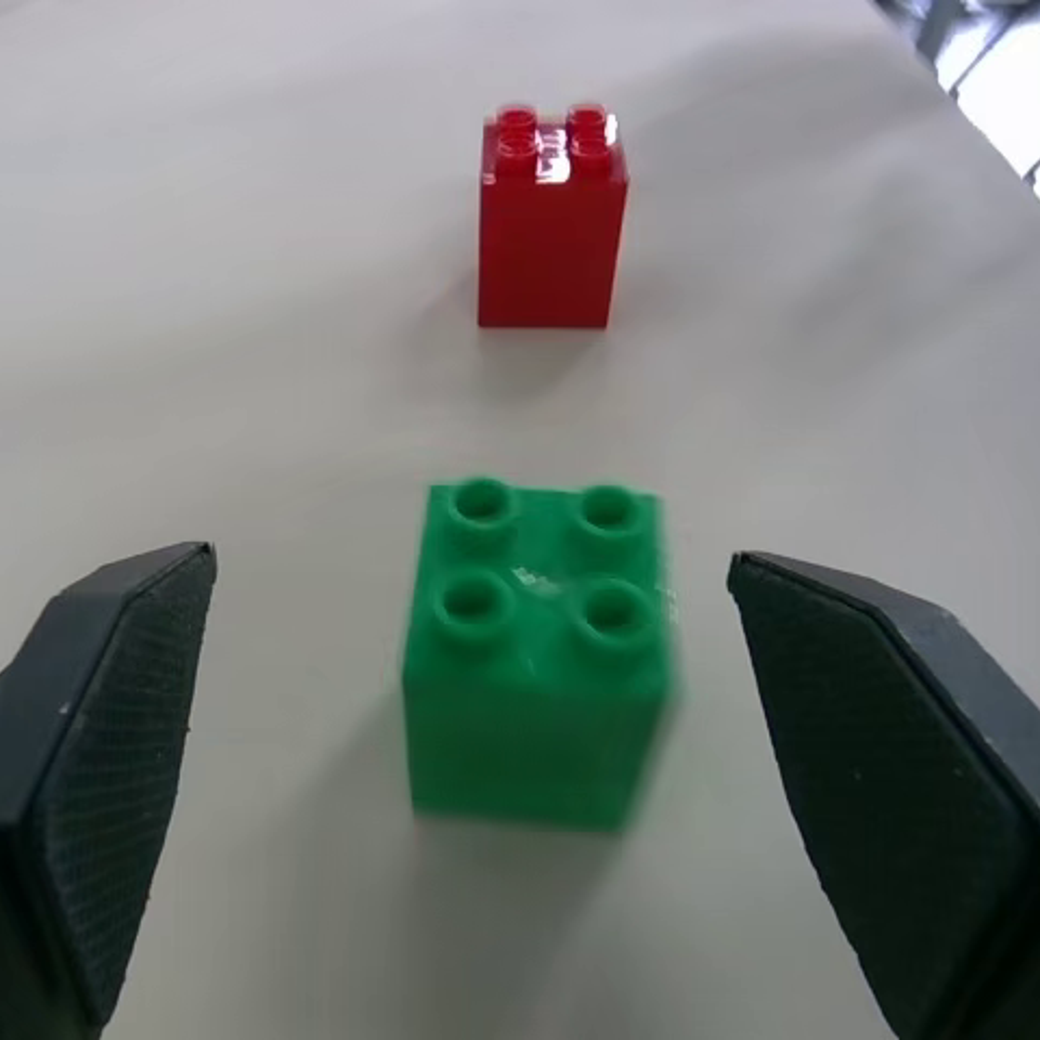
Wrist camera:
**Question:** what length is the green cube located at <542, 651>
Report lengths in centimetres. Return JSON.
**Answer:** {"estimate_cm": 5}

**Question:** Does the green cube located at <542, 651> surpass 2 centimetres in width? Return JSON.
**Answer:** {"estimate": true}

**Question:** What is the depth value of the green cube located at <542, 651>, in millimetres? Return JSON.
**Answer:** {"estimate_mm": 99}

